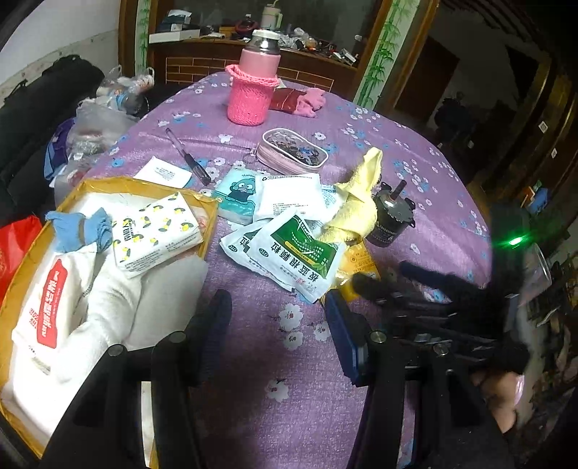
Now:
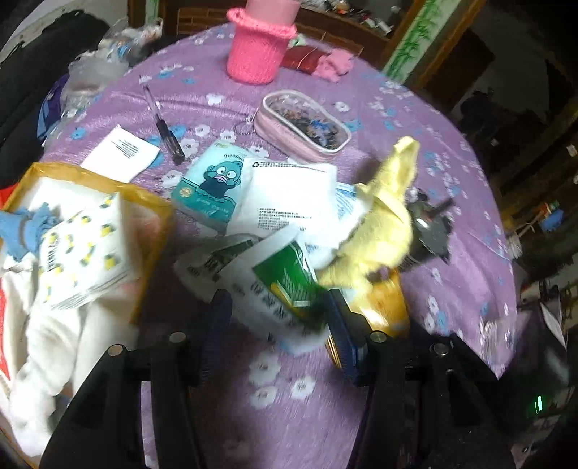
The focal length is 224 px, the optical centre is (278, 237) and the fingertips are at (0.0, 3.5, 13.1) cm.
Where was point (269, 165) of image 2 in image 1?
[274, 178]
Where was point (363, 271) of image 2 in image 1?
[343, 237]
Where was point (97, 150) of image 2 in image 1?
[139, 175]
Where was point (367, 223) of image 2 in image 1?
[345, 207]
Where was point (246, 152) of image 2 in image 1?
[256, 172]
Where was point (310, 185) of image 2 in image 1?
[303, 187]
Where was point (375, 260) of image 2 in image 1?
[351, 230]
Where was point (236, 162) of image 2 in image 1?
[251, 178]
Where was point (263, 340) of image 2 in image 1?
[287, 292]
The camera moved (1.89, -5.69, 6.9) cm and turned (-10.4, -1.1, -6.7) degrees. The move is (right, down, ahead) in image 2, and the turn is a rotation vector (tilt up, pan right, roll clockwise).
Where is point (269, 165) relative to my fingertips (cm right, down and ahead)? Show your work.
Same point in image 1: (274, 178)
Lens distortion: small
Without the rotation = (274, 178) rotated by (10.4, 1.1, 6.7) degrees = (288, 132)
Shift in y = 132 - 165 = -33 px
Pixels from centre = 132 - 237 = -105 px
Depth = (focal length * move down - pixels from centre * move ahead) / shift = (224 * (-5.69) - (-105) * 6.9) / (-33) = (-1274.56 - (-724.5)) / (-33) = -550.06 / (-33) = 16.7 cm
Right of the camera: about -0.7 cm
Down from the camera: about -5.6 cm
From the fingertips = (right, down, depth) - fingertips = (-0.7, -5.6, 16.7) - (0.0, 3.5, 13.1) = (-0.7, -9.1, 3.6) cm
If I closed now, would that point be between the fingertips? no
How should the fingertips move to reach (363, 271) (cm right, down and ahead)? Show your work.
Same point in image 1: (343, 237)
Lens distortion: small
Without the rotation = (343, 237) rotated by (10.4, 1.1, 6.7) degrees = (351, 204)
Shift in y = 204 - 271 = -67 px
Pixels from centre = 204 - 237 = -33 px
Depth = (focal length * move down - pixels from centre * move ahead) / shift = (224 * (-5.69) - (-33) * 6.9) / (-67) = (-1274.56 - (-227.7)) / (-67) = -1046.86 / (-67) = 15.6 cm
Right of the camera: about 6.3 cm
Down from the camera: about 2.5 cm
From the fingertips = (right, down, depth) - fingertips = (6.3, 2.5, 15.6) - (0.0, 3.5, 13.1) = (6.3, -1.0, 2.5) cm
If I closed now, would that point be between the fingertips? no
